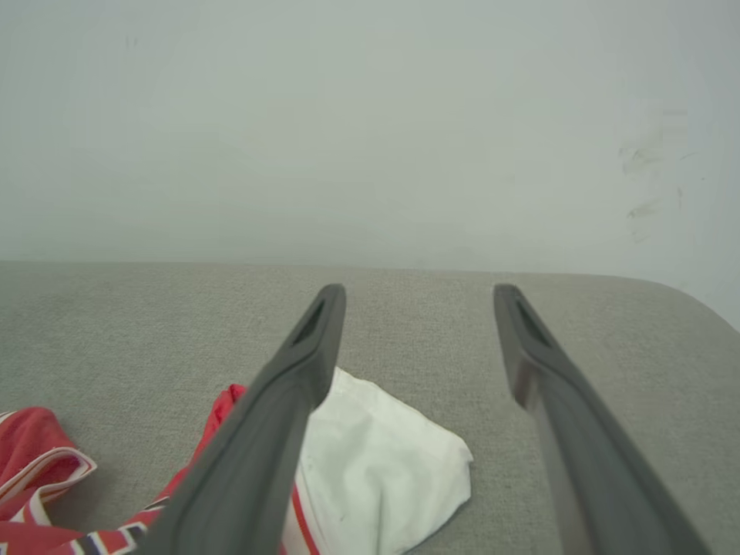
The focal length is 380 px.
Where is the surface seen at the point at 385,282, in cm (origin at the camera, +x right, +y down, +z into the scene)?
(1.8, 0.5, 42.1)

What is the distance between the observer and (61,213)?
2.267 ft

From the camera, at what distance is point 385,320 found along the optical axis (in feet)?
1.150

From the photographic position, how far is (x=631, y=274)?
598 mm

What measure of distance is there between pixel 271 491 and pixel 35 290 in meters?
0.506

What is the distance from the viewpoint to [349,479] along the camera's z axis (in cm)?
21.5

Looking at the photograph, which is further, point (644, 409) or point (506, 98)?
point (506, 98)

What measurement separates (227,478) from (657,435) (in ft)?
0.935

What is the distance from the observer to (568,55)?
1.498ft

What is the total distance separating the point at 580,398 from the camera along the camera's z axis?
0.224 feet

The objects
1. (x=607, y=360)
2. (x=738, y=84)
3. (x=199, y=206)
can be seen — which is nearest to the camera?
(x=607, y=360)

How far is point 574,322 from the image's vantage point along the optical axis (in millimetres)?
341

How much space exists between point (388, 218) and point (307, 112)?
0.195m

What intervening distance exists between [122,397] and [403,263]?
17.50 inches

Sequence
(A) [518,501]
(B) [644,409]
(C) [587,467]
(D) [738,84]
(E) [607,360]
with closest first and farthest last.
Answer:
1. (C) [587,467]
2. (A) [518,501]
3. (B) [644,409]
4. (E) [607,360]
5. (D) [738,84]

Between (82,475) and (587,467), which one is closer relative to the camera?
(587,467)

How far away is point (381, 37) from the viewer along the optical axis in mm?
483

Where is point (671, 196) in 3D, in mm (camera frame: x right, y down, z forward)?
(466, -127, 522)

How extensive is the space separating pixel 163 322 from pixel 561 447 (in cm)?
37.1

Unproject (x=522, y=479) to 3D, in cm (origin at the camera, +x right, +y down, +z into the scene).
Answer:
(9.1, 12.1, 21.4)

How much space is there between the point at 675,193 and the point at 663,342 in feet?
1.137

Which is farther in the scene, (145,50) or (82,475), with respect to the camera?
(145,50)

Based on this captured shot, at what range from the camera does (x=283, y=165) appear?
0.589 metres
